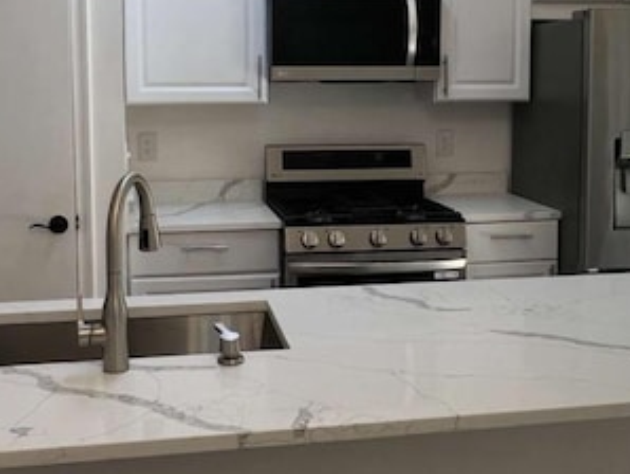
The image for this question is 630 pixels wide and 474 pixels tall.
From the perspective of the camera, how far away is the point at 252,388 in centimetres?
151

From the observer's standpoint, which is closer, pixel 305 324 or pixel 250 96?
pixel 305 324

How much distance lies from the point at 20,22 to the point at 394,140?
180 centimetres

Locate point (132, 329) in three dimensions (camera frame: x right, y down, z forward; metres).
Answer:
(-0.43, 0.21, 1.97)

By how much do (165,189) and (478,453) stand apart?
2.40 metres

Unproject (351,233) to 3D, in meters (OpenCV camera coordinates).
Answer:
(0.15, -0.02, 3.26)

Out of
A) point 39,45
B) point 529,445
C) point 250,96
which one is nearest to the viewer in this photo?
point 529,445

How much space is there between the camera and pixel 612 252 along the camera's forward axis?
3317mm

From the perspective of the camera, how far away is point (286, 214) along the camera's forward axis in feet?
11.0

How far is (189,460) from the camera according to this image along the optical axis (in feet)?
5.16

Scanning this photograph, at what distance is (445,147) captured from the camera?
3.96 m

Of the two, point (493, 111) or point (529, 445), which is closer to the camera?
point (529, 445)

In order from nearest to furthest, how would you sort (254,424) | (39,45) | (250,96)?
(254,424), (39,45), (250,96)

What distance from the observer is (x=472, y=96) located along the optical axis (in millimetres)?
3617

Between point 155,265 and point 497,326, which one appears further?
point 155,265

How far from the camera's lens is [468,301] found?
203 centimetres

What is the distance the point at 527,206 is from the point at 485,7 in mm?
897

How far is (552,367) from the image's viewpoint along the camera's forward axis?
1.61 m

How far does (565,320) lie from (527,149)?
2045 mm

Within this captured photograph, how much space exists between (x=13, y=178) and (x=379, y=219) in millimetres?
1400

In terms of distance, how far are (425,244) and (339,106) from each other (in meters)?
0.88

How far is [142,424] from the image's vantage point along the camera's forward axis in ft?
4.47

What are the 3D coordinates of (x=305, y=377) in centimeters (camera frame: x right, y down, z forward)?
(-2, 25, 156)
